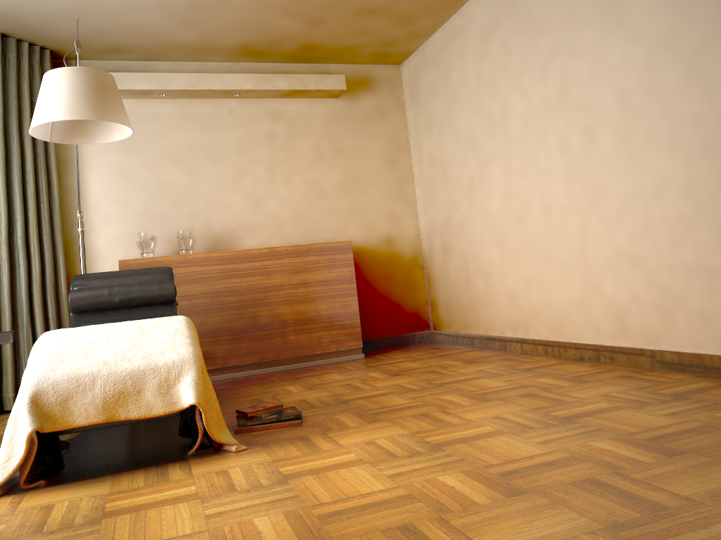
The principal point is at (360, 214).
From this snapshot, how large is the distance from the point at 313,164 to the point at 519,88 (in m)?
1.94

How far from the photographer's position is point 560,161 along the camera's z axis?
3.59 meters

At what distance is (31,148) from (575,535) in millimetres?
4119

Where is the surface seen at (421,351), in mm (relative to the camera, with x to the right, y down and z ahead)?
(466, 1051, 4761)

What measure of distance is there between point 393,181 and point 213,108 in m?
1.63

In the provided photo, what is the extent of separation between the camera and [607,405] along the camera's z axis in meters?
2.40

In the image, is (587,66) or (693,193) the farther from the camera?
(587,66)

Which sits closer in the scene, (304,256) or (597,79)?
(597,79)

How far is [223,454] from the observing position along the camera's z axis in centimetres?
228

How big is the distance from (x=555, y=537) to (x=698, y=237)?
1883 mm

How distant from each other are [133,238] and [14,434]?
2.71 m

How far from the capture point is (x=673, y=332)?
2.90 m

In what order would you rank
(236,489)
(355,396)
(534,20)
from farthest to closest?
(534,20) → (355,396) → (236,489)

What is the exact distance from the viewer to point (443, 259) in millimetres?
5079

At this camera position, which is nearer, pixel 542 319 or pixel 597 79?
pixel 597 79

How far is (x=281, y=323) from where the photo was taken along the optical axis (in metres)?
4.51

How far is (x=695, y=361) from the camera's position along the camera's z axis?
2.79 metres

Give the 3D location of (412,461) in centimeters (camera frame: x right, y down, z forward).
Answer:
(16, 77, 194)

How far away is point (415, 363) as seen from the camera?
4.14 meters

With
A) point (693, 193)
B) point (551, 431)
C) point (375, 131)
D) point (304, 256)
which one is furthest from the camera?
point (375, 131)

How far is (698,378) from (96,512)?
2.41 m

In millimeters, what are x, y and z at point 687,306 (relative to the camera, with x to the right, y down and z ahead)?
(1480, 421, 2814)

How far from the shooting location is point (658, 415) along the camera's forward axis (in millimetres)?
2174
